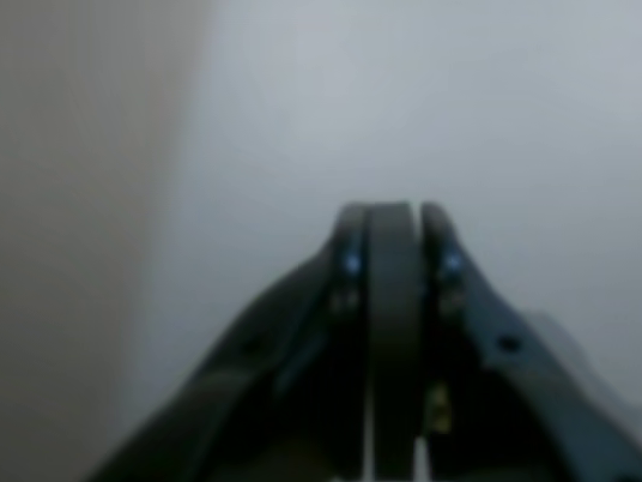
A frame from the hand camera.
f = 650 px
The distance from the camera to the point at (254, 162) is 9 in.
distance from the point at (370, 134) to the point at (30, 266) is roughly 5 in
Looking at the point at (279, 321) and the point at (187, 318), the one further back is the point at (187, 318).
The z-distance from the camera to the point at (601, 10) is 8 in.
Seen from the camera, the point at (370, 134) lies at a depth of 9 in.
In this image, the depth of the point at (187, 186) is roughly 9 in.
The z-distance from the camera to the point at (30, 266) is 10 in.
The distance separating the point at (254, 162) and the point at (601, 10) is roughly 5 in.
